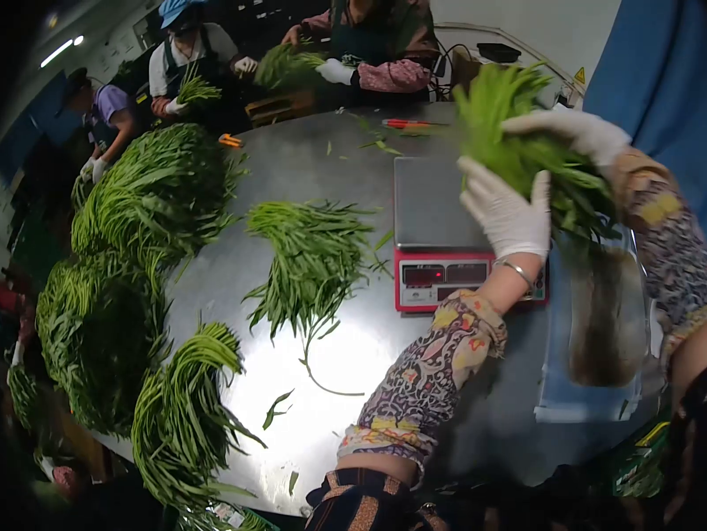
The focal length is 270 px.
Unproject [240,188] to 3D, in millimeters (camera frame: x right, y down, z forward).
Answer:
(-334, -222, 722)

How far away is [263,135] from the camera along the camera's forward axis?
833 millimetres

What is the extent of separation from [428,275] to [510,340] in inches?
7.92

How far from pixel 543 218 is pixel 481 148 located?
0.340 ft

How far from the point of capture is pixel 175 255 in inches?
25.39

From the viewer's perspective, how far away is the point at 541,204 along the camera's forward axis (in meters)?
0.239

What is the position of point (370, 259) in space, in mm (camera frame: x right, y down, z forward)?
(34, -12, 558)

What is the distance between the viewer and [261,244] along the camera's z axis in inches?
24.17

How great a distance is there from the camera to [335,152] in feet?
2.384

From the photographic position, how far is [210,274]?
604 mm

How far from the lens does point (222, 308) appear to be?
0.555 m

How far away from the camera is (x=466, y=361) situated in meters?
0.227

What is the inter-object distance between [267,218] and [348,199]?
7.66 inches

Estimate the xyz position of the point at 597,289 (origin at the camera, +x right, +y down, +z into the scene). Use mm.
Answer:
(542, 54, 422)

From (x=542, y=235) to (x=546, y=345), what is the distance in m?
0.301

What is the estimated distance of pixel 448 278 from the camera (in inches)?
17.51

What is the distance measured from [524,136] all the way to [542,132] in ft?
0.075

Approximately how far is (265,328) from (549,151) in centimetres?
55.0
